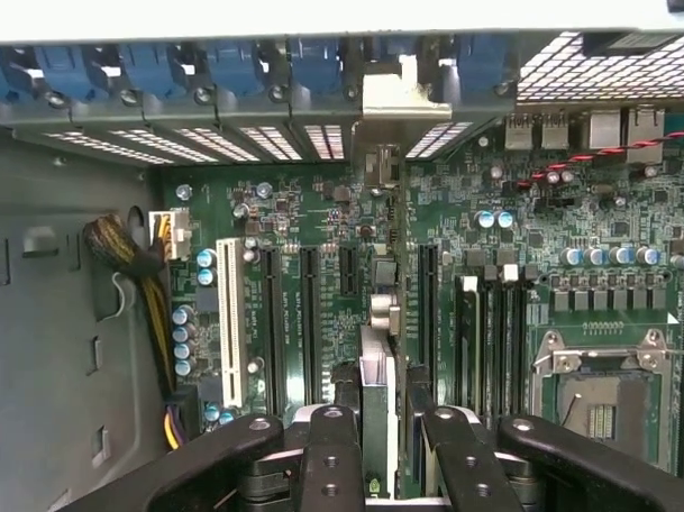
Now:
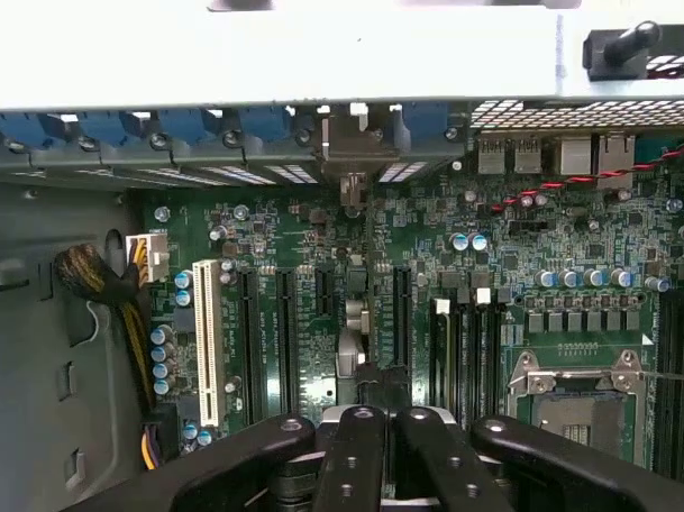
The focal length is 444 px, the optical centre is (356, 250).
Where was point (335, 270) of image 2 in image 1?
[359, 248]
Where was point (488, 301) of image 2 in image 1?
[515, 278]
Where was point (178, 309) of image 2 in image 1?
[200, 288]
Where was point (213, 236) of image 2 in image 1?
[237, 213]
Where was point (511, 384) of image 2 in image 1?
[536, 364]
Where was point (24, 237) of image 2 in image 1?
[54, 204]
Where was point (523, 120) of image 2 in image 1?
[557, 90]
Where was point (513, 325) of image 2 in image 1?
[538, 304]
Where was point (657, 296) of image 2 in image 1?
[683, 275]
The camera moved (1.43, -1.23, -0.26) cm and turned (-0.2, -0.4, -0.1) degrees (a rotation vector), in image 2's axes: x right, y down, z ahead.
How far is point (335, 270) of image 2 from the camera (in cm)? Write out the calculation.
In image 1: (359, 248)
Lens distortion: small
With the camera's turn undone = (359, 248) rotated by (0.2, 0.4, 0.1) degrees = (362, 246)
Parallax in x = 362 - 335 = 27 px
Pixels from centre = 362 - 356 = 6 px
Depth = (focal length * move right - pixels from centre * move ahead) / parallax = (444 * 1.43 - 6 * (-0.26)) / 27 = (634.92 - (-1.56)) / 27 = 636.48 / 27 = 23.6 cm
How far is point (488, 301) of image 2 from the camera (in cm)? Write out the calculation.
In image 1: (515, 278)
Lens distortion: small
With the camera's turn undone = (515, 278) rotated by (0.2, 0.4, 0.1) degrees = (518, 277)
Parallax in x = 518 - 488 = 30 px
Pixels from centre = 518 - 356 = 162 px
Depth = (focal length * move right - pixels from centre * move ahead) / parallax = (444 * 1.43 - 162 * (-0.26)) / 30 = (634.92 - (-42.12)) / 30 = 677.04 / 30 = 22.6 cm
